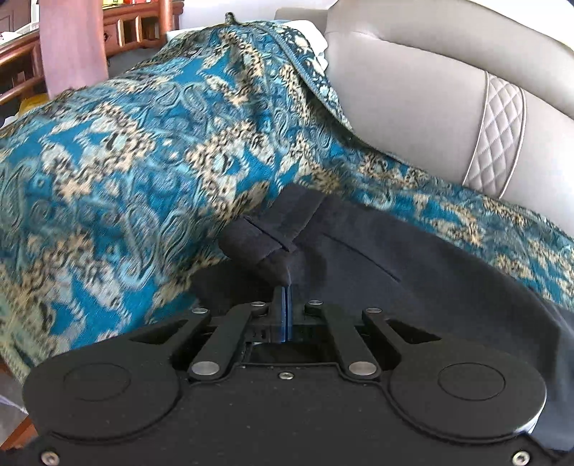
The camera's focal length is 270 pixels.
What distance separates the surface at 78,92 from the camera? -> 26.1 cm
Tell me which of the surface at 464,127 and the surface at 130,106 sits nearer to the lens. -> the surface at 130,106
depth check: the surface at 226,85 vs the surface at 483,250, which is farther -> the surface at 226,85
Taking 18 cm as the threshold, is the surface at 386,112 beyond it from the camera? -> yes
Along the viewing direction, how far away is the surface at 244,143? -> 30.9 cm
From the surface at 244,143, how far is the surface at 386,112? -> 27.7 cm
